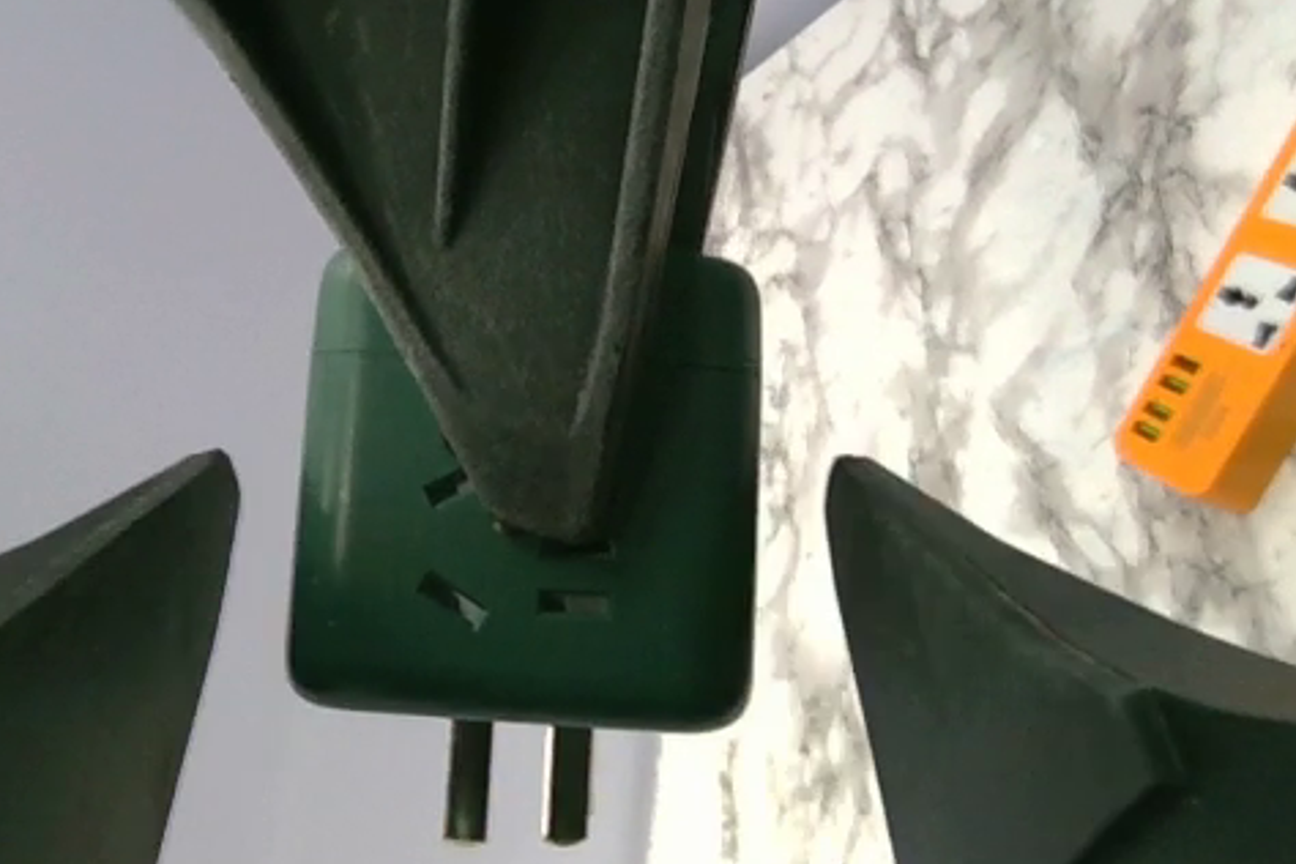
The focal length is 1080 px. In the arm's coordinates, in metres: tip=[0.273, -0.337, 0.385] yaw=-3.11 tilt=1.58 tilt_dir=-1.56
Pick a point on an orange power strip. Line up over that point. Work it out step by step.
Orange power strip: pixel (1294, 291)
Going straight down, the gripper lands: right of the image
Offset right in the image: about -0.007 m
Offset up in the image: about 0.196 m
Image right, in the arm's axes = (cos(yaw), sin(yaw)) = (cos(-3.11), sin(-3.11)) = (-1.000, -0.032)
Image up, in the arm's axes = (-sin(yaw), cos(yaw)) = (0.032, -1.000)
Move = offset right * image right + offset up * image up = -0.007 * (-1.000, -0.032) + 0.196 * (0.032, -1.000) = (0.013, -0.196) m
New position = tip + move = (0.273, -0.337) + (0.013, -0.196) = (0.286, -0.533) m
Distance to move = sqrt(0.013^2 + (-0.196)^2) = 0.196 m
Lined up before moving (within 0.02 m)? 0.196 >= 0.02, so no
